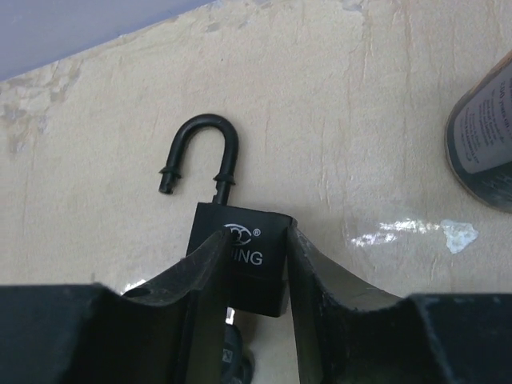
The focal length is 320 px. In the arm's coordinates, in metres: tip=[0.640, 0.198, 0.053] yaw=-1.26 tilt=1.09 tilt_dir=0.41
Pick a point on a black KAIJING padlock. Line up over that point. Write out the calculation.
Black KAIJING padlock: pixel (258, 252)
Spot straight below the gripper: (259, 234)
Gap right in the image ≈ 0.000 m
Gap up in the image ≈ -0.009 m
Image right, in the arm's axes = (cos(yaw), sin(yaw)) = (cos(-1.26), sin(-1.26)) = (0.306, -0.952)
Image up, in the arm's axes = (-sin(yaw), cos(yaw)) = (0.952, 0.306)
Move = gap right × image right + gap up × image up = 0.000 × (0.306, -0.952) + (-0.009) × (0.952, 0.306) = (-0.009, -0.003) m
New position = tip + move = (0.640, 0.198) + (-0.009, -0.003) = (0.631, 0.195) m
Length of the move = √((-0.009)² + (-0.003)²) = 0.009 m
Already lined up (within 0.02 m)? 0.009 < 0.02, so yes
